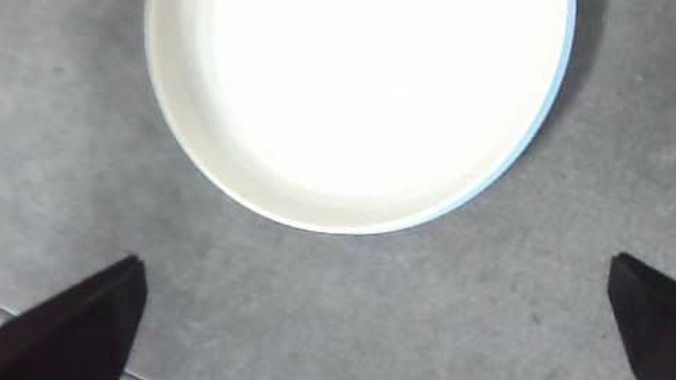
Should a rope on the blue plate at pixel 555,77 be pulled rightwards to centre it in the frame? no
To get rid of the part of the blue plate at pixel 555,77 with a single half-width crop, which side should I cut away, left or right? right
